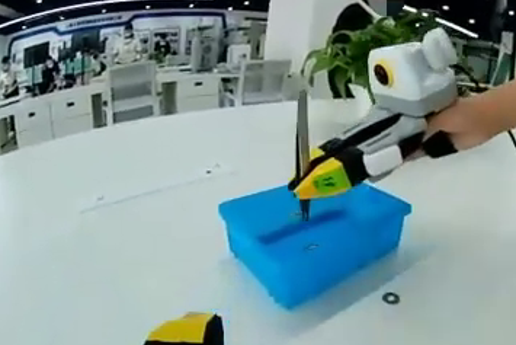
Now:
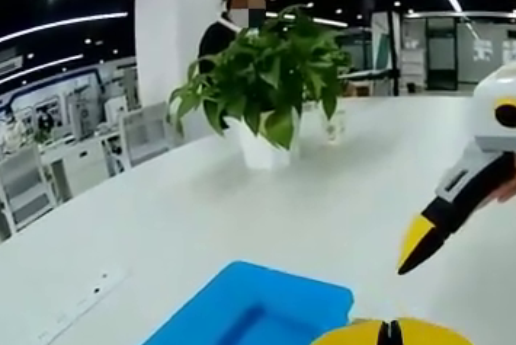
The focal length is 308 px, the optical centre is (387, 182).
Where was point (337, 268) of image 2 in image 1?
hidden
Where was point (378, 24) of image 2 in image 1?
[504, 42]
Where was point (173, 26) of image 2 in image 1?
out of view
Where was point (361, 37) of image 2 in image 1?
[488, 52]
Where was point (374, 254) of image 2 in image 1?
[437, 209]
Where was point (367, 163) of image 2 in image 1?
[457, 155]
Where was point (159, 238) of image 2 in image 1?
[271, 155]
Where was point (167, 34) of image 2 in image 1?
[303, 1]
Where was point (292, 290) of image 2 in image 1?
[371, 200]
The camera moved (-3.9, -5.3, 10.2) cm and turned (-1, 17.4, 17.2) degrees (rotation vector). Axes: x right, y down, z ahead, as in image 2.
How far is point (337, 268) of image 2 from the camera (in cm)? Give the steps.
Match in image 1: hidden, so can't triangulate
Estimated depth ≈ 32.0 cm
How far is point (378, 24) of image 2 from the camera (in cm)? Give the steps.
Match in image 1: (504, 42)
Lens distortion: too large to triangulate
Estimated depth ≈ 181.8 cm
